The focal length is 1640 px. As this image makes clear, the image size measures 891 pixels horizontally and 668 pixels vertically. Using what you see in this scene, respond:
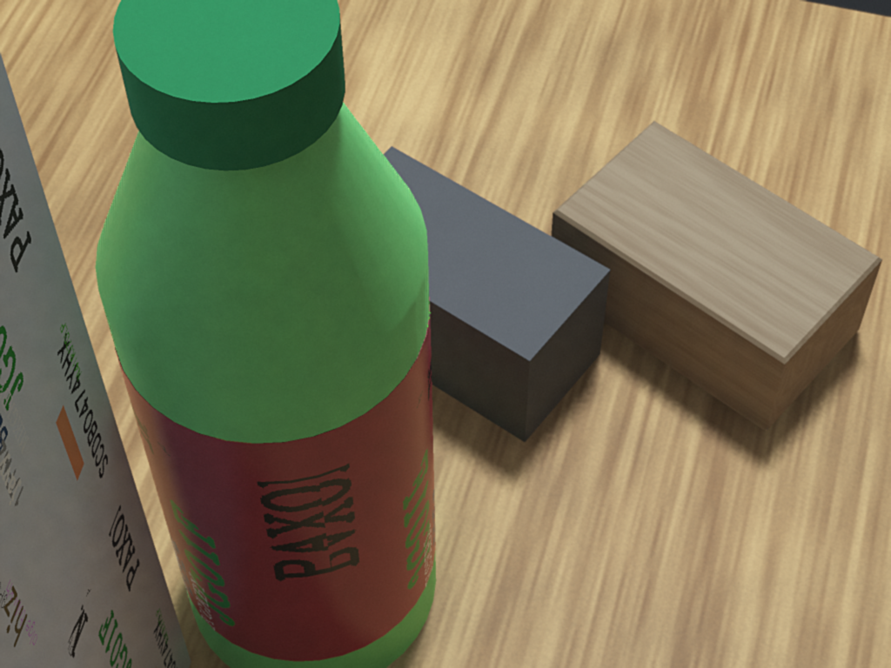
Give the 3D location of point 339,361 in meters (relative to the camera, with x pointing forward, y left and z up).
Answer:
(0.243, 0.016, -0.004)

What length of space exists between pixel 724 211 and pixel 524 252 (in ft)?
0.156

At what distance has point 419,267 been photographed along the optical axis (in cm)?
25.2

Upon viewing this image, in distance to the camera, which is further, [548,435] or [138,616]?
[548,435]

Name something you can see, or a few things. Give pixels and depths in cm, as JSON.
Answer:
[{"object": "bottle", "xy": [273, 334], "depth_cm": 23.7}]

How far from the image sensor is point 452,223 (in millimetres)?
361

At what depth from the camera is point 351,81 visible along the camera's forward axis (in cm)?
43.0

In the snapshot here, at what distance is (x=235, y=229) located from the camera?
227 millimetres

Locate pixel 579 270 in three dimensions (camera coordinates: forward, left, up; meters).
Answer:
(0.353, -0.029, 0.014)

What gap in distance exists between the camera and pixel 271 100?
21.0 cm

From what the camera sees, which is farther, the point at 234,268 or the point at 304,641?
the point at 304,641

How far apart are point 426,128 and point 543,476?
107 mm

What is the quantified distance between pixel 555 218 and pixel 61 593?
0.160m

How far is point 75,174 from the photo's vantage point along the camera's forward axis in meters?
0.412

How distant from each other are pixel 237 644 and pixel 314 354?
101mm

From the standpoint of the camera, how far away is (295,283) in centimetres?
23.3

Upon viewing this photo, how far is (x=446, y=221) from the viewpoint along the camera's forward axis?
1.185 ft

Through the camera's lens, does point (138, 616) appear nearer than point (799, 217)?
Yes
